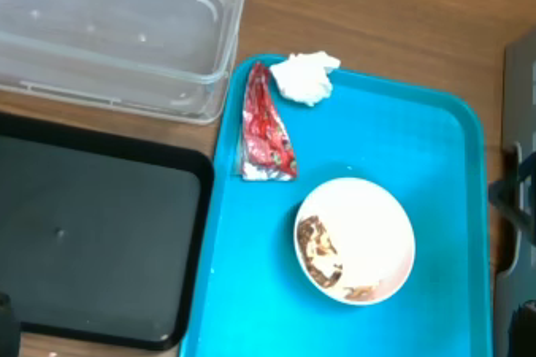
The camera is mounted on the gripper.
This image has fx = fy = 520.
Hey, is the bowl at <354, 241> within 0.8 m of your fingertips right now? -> yes
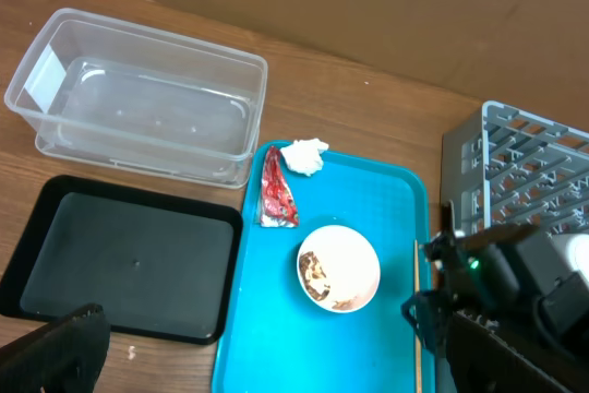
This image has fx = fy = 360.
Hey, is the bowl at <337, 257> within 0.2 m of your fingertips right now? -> no
